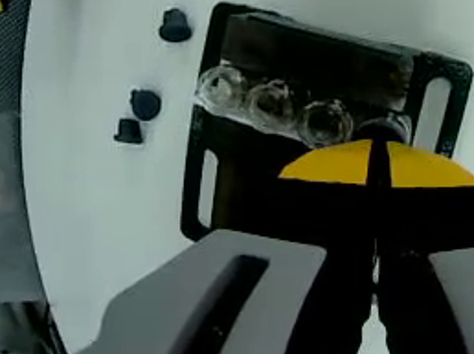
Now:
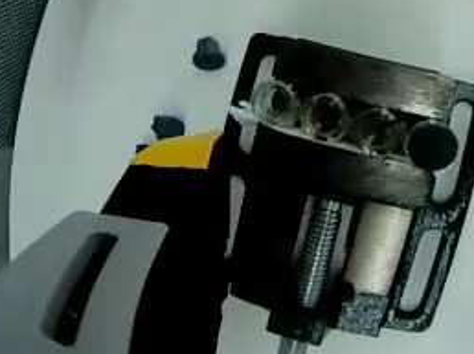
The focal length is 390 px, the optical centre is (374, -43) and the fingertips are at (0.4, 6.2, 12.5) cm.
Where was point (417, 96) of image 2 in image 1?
[374, 83]
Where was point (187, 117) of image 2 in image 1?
[163, 91]
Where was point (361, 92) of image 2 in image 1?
[314, 78]
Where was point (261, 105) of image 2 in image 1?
[209, 91]
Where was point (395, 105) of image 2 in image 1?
[350, 93]
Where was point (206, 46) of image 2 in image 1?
[172, 18]
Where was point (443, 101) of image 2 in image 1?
[401, 87]
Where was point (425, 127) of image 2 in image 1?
[369, 122]
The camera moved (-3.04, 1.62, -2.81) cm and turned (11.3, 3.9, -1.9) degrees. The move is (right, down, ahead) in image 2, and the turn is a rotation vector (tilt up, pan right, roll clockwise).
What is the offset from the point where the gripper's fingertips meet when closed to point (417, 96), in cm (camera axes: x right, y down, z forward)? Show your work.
Match in image 1: (374, 83)
Lens distortion: small
Without the rotation = (374, 83) rotated by (-11.3, -3.9, 1.9) degrees = (340, 175)
Disparity in y = 175 - 96 = 79 px
Pixels from centre = 175 - (-43) = 218 px
Depth = (focal length * move down - pixels from centre * move ahead) / disparity = (390 * 1.62 - 218 * (-2.81)) / 79 = (631.8 - (-612.58)) / 79 = 1244.38 / 79 = 15.8 cm
Right of the camera ~ 1.8 cm
Down from the camera ~ 5.9 cm
From the fingertips = (right, down, depth) - fingertips = (1.8, 5.9, 15.8) - (0.4, 6.2, 12.5) = (1.4, -0.3, 3.3) cm
Would closing now pinch that exact spot? no
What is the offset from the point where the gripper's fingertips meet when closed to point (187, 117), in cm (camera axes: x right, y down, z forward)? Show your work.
Match in image 1: (163, 91)
Lens distortion: too large to triangulate
Depth ~ 19.6 cm
Right of the camera ~ -11.0 cm
Down from the camera ~ 9.4 cm
From the fingertips = (right, down, depth) - fingertips = (-11.0, 9.4, 19.6) - (0.4, 6.2, 12.5) = (-11.4, 3.2, 7.1) cm
Would closing now pinch that exact spot? no
